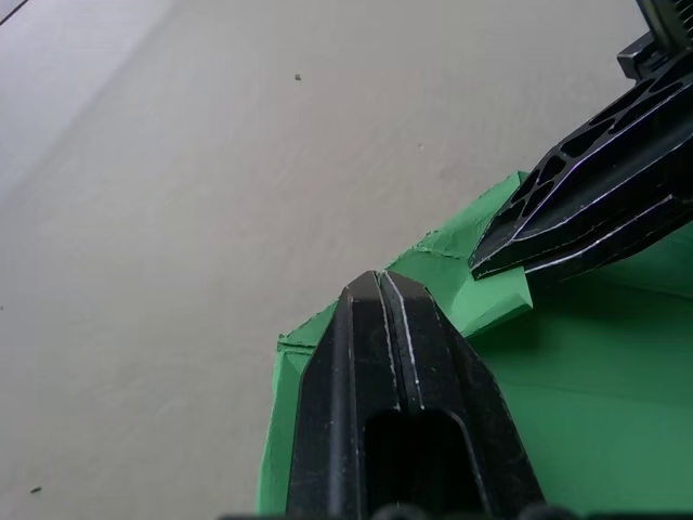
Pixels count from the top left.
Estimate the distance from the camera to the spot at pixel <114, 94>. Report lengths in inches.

6.3

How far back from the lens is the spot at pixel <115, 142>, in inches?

5.9

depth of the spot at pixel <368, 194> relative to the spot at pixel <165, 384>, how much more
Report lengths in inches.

1.3

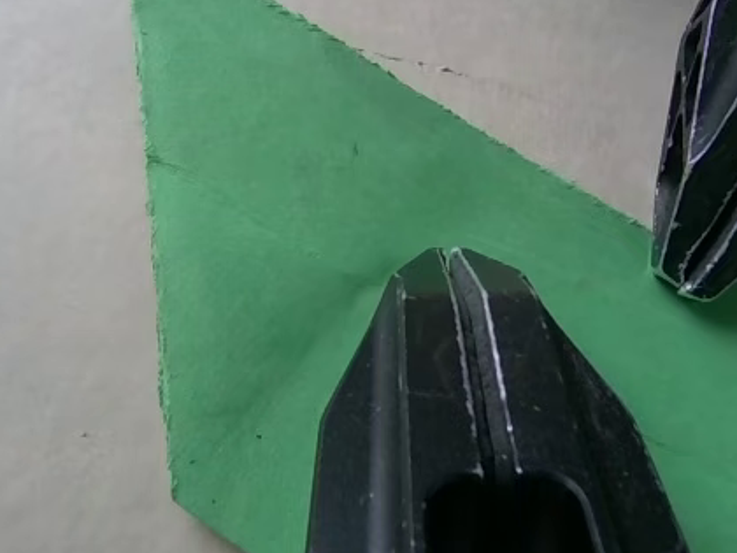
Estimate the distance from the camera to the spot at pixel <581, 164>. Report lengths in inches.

4.5

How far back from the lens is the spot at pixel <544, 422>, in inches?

2.4

